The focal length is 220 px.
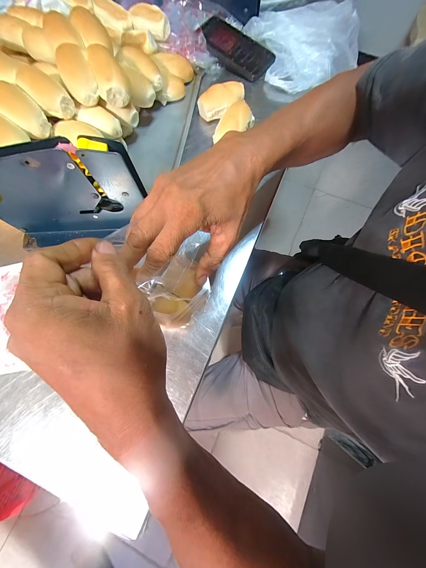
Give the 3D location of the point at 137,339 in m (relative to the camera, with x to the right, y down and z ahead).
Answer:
(-0.043, 0.032, 0.124)

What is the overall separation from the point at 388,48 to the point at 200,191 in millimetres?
2107

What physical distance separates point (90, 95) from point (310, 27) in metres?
0.432

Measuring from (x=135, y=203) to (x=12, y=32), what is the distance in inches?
16.76

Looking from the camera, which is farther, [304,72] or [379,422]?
[304,72]

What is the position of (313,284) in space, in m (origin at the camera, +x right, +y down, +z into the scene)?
(0.160, 0.001, 0.344)

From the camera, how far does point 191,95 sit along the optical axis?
419 millimetres

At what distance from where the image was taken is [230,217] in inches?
7.69

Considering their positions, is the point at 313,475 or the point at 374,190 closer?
the point at 313,475

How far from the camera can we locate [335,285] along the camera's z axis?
0.300 metres

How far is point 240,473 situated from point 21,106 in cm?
119.8

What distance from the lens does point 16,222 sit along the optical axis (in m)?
0.319

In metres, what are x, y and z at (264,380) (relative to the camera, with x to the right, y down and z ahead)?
(0.107, 0.203, 0.453)

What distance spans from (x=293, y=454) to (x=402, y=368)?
935 mm

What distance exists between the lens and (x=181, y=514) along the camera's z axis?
0.120m

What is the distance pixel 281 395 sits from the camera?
44.2 cm

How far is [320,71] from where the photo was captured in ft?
1.354

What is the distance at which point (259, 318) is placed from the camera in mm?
444

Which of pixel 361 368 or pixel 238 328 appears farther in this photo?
pixel 238 328

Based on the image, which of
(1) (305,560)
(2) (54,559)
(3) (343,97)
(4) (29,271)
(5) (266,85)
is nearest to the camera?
(4) (29,271)

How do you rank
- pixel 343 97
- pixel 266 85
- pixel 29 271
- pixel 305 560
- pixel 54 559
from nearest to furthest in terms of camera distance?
pixel 29 271
pixel 305 560
pixel 343 97
pixel 266 85
pixel 54 559

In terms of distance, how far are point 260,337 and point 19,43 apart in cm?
69.5

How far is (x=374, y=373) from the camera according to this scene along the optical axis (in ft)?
0.645
